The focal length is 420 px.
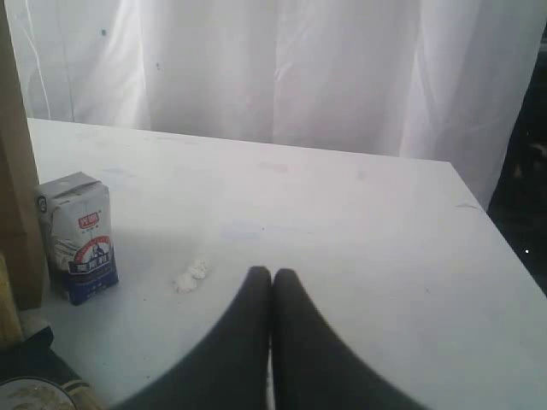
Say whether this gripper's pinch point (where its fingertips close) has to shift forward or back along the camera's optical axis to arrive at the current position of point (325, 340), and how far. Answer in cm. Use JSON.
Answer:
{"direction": "back", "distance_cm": 4.0}

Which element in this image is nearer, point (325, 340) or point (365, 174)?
point (325, 340)

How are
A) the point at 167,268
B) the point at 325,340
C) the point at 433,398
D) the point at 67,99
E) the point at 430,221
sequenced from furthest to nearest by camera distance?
the point at 67,99
the point at 430,221
the point at 167,268
the point at 433,398
the point at 325,340

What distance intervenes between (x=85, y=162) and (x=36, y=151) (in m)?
0.096

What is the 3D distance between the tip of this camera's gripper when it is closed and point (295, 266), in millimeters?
313

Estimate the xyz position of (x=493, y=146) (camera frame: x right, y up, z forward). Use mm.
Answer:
(379, 68, 728)

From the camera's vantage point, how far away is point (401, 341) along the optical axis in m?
0.346

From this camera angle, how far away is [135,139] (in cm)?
72.9

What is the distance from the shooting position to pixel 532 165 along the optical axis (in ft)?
5.473

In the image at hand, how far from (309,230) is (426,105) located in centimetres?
35.9

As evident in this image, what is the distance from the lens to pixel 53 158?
0.644m

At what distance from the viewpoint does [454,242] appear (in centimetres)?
48.1

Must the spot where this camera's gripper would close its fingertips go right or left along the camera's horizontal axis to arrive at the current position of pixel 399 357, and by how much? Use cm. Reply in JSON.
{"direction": "right", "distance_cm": 10.0}

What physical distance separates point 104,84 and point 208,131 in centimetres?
20.7

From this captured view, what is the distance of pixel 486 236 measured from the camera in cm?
49.4

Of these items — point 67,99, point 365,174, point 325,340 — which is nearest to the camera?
point 325,340

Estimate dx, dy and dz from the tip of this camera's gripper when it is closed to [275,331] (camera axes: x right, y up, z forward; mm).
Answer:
(1, 0, -29)

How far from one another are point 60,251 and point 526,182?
5.950 feet

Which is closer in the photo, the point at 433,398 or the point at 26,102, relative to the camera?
the point at 433,398

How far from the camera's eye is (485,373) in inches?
12.61

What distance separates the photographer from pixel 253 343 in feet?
0.254

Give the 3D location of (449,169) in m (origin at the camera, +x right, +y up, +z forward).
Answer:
(0.278, 0.026, 0.667)

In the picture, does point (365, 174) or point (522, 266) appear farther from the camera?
point (365, 174)

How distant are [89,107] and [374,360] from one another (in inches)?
27.62

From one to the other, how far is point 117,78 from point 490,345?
706mm

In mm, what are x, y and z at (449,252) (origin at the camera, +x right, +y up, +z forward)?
(194, -72, 463)

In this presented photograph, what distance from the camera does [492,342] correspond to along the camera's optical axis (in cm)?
34.9
